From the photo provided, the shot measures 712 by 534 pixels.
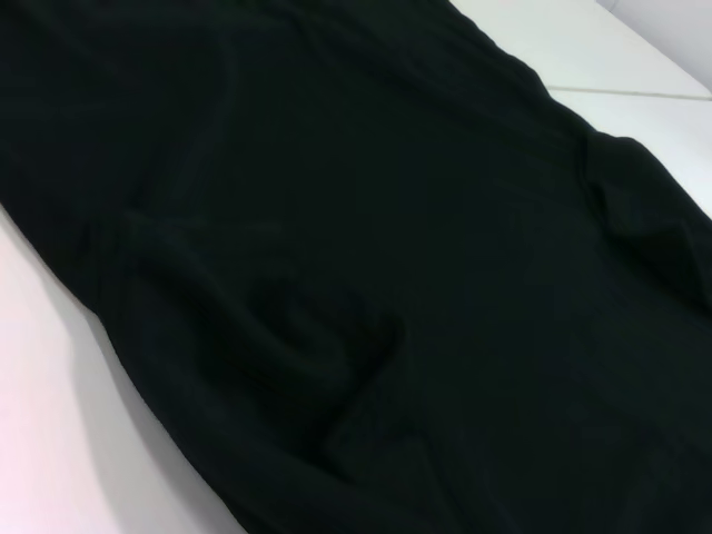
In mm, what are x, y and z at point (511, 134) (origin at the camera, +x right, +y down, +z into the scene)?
(126, -107, 528)

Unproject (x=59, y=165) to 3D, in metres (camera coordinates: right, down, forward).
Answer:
(-0.130, -0.048, 0.308)

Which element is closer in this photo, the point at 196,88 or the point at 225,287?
the point at 225,287

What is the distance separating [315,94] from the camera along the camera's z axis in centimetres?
45.2

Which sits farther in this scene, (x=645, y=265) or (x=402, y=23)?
(x=402, y=23)

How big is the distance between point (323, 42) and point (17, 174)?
11.01 inches

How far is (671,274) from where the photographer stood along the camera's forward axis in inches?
18.01

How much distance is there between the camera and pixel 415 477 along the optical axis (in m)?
0.260

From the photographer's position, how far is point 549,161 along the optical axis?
0.517m

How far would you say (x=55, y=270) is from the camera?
10.54 inches

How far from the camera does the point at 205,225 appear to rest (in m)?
0.314

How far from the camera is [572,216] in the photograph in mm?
468

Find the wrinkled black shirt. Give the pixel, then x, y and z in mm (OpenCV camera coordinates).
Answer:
(389, 223), at (23, -27, 378)

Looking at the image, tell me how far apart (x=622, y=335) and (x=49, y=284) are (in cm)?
30.2

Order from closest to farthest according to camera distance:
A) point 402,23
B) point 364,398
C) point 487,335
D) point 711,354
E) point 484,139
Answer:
1. point 364,398
2. point 487,335
3. point 711,354
4. point 484,139
5. point 402,23

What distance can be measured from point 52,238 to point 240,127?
0.463ft

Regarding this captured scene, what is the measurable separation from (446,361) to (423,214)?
0.113 m

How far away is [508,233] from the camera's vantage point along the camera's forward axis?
0.422 meters
